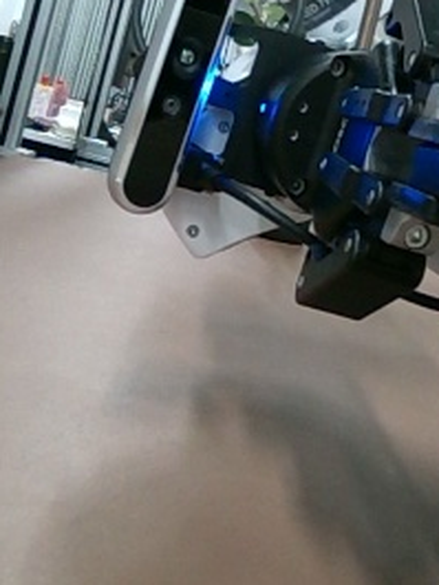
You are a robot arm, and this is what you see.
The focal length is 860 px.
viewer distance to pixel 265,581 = 12 inches
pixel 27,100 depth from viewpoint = 57 inches
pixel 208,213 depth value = 15 inches
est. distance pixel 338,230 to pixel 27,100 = 49 inches
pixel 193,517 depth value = 14 inches
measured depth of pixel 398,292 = 11 inches
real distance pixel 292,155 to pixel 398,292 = 3 inches
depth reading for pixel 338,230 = 11 inches
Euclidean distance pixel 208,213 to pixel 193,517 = 5 inches
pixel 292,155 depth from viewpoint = 12 inches
